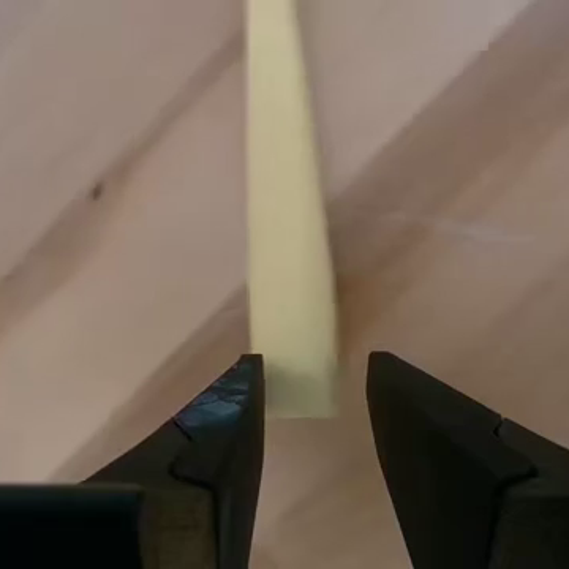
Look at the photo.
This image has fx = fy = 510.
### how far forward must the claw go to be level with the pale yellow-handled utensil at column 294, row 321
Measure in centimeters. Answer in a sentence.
It's 1.6 centimeters.

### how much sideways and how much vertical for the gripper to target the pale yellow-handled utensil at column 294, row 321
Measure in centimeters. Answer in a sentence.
Move the gripper 0.3 centimeters left and 0.7 centimeters up.

